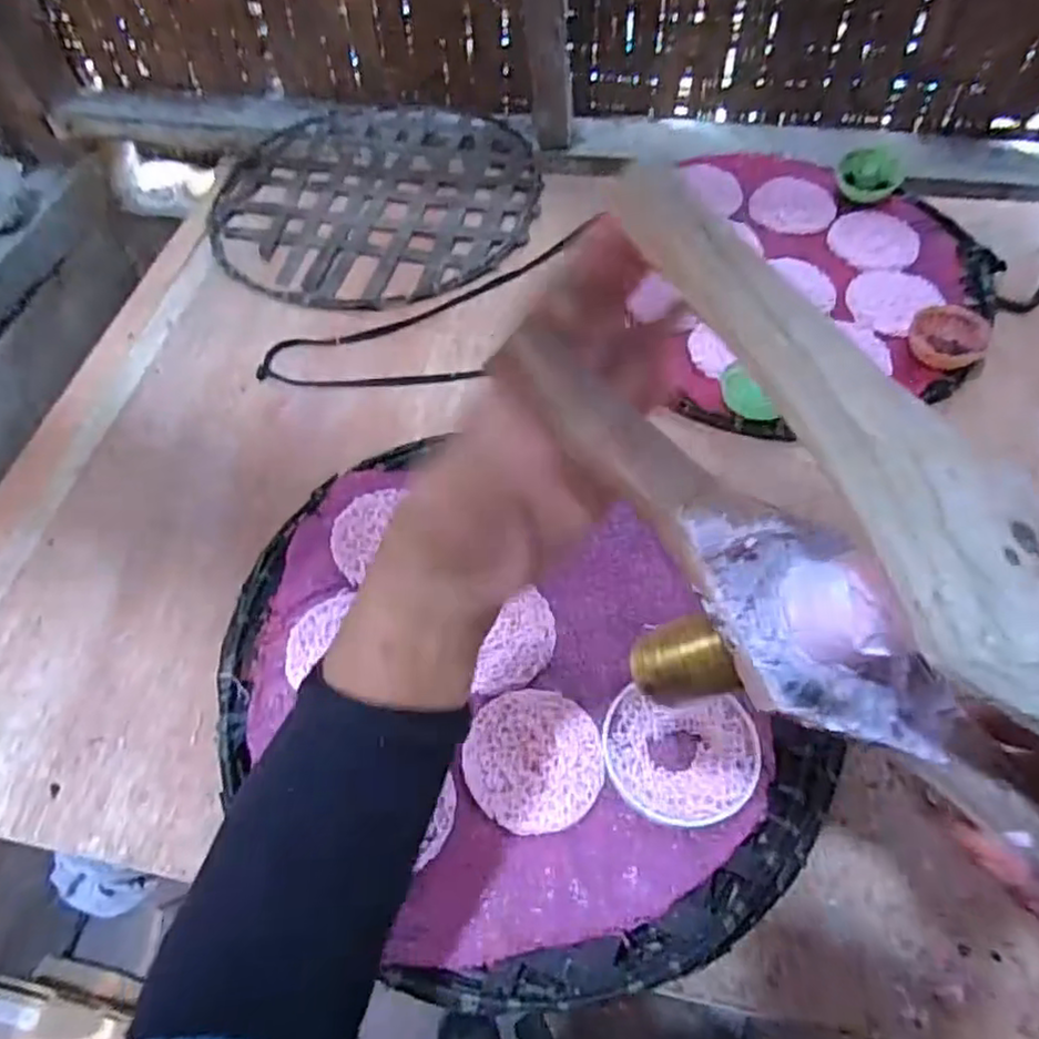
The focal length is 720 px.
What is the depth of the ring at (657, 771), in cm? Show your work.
Edges: (603, 755), (762, 755)
Real size ≈ 9.3 cm
Size in pixels = 762 - 603 = 159 px
Depth = focal length · real size / size in pixels = 720 · 9.3 / 159 = 42.1 cm
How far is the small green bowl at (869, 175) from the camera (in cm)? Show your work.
Edges: (835, 175), (904, 175)
Real size ≈ 6.9 cm
Size in pixels = 904 - 835 = 69 px
Depth = focal length · real size / size in pixels = 720 · 6.9 / 69 = 72.0 cm
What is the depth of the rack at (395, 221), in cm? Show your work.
Edges: (210, 209), (538, 209)
Real size ≈ 33.9 cm
Size in pixels = 538 - 210 = 328 px
Depth = focal length · real size / size in pixels = 720 · 33.9 / 328 = 74.4 cm
